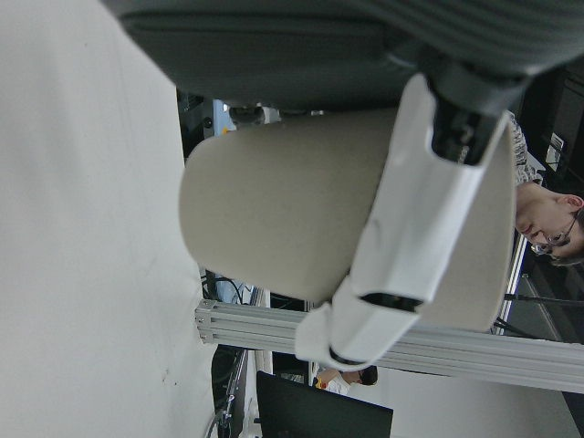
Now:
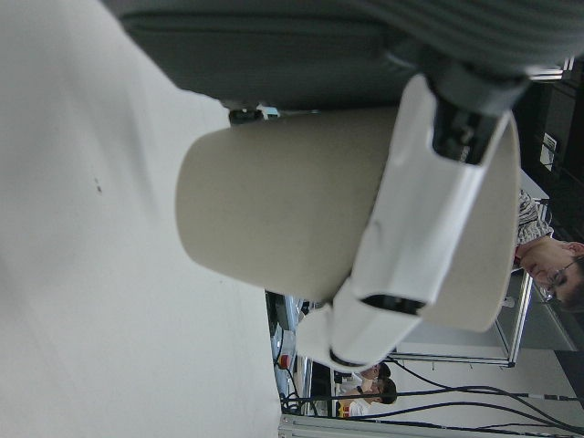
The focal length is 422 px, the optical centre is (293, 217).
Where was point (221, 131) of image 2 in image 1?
moved
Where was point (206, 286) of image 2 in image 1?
[52, 26]
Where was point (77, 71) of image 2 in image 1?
out of view
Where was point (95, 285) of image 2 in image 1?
out of view
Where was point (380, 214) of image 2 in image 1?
moved
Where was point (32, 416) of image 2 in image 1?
out of view
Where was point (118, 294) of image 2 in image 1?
out of view
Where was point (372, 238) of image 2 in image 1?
moved
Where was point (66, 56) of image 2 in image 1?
out of view
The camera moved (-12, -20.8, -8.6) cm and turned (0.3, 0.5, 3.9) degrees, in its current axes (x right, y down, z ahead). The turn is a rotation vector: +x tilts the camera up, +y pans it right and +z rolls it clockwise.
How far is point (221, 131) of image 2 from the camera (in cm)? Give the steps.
Same point in image 1: it moved, so can't triangulate
Depth by eye ≈ 13.9 cm
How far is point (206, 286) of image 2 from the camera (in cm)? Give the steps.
Same point in image 1: (52, 26)
Lens distortion: small
With the camera's turn undone = (52, 26) rotated by (-0.3, -0.5, -3.9) degrees = (35, 45)
Disparity in y = 45 - 286 = -241 px
Pixels from centre = 45 - 217 = -172 px
Depth = (focal length × move down - pixels from centre × move ahead) / disparity = (422 × (-20.8) - (-172) × (-8.6)) / (-241) = (-8777.6 - 1479.2) / (-241) = -10256.8 / (-241) = 42.6 cm
